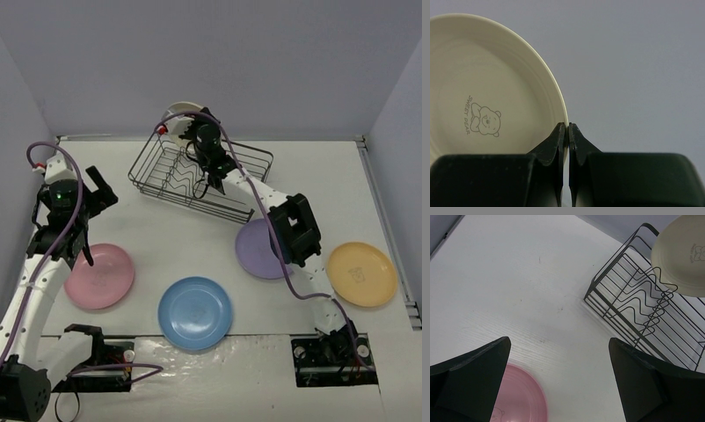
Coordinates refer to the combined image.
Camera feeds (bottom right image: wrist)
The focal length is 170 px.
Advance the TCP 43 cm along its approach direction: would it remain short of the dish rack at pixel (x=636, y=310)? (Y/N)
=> N.
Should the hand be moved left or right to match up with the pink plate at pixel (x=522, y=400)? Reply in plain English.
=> Relative to the gripper, the pink plate at pixel (x=522, y=400) is on the left.
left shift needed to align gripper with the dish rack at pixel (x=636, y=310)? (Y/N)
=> N.
